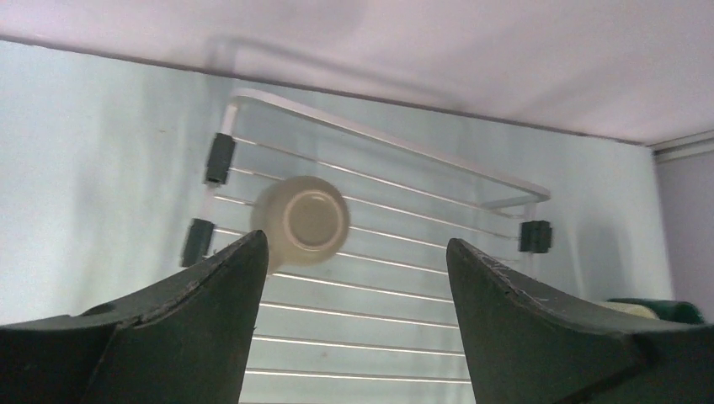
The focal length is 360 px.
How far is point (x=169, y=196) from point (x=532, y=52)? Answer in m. 0.327
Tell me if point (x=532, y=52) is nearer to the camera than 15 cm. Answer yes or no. No.
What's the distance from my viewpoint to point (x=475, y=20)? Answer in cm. 26.2
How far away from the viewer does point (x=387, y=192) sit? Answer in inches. 14.8
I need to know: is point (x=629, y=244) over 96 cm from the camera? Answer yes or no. No.
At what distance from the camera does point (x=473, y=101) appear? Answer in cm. 40.9
